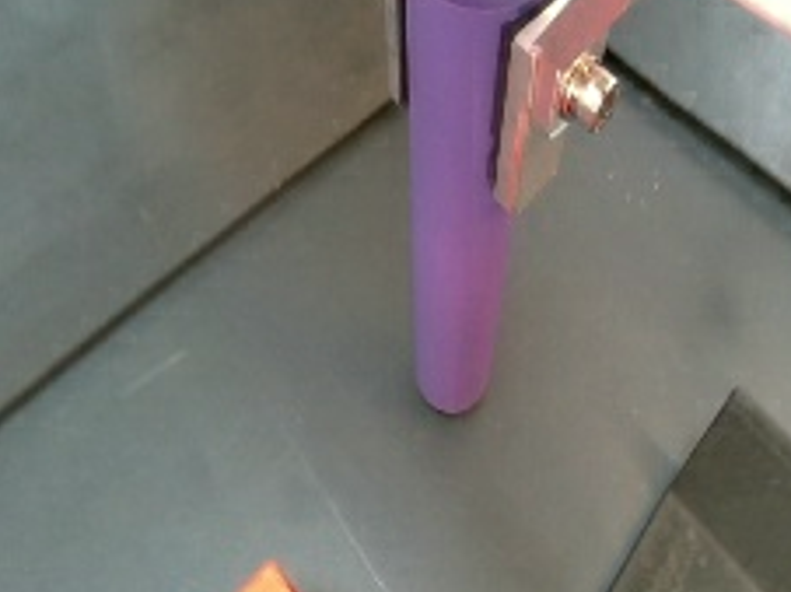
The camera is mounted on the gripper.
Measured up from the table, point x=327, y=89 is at 0.9 in.
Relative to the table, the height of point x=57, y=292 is 0.9 in.
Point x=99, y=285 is 0.7 in above the table.
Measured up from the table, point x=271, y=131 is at 0.9 in.
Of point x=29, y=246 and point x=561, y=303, point x=29, y=246 is higher.
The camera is 8.9 in above the table.
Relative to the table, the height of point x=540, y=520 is 0.0 in.
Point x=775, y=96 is 1.2 in above the table.
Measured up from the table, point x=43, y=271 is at 1.2 in.
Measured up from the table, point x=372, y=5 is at 1.5 in.
